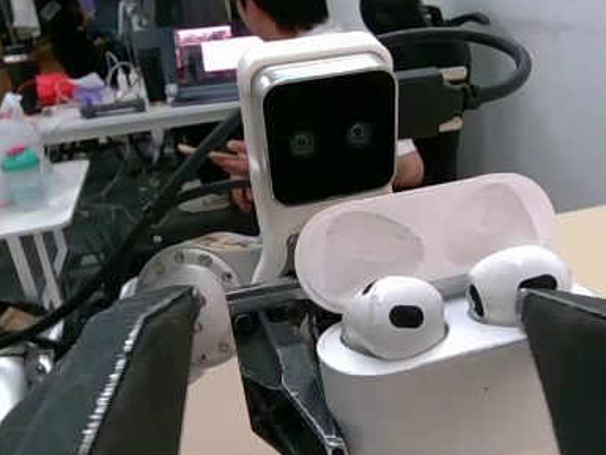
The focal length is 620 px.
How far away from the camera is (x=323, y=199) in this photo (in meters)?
0.191

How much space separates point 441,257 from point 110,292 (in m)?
0.163

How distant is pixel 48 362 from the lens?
1.023 ft

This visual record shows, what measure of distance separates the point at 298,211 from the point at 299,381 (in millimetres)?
64

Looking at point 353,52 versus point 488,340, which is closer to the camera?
point 488,340

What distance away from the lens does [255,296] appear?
17.7cm

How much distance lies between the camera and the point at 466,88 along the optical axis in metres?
0.206

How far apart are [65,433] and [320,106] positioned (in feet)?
0.439

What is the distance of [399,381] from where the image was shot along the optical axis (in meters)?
0.123

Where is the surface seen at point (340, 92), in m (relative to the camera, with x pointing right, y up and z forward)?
(0.011, 0.038, 0.179)

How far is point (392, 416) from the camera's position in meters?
0.126

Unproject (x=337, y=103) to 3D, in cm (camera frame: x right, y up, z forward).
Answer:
(1.0, 3.5, 18.0)

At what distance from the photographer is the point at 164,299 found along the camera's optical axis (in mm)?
87

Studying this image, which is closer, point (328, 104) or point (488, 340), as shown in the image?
point (488, 340)

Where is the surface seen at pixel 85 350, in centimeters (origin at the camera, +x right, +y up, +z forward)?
(-2.5, -1.4, 7.1)

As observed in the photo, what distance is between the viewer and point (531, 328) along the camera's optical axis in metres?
0.102

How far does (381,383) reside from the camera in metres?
0.123

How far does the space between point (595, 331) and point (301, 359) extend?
3.40 inches

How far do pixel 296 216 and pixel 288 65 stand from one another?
45 mm

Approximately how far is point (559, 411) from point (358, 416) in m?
0.049
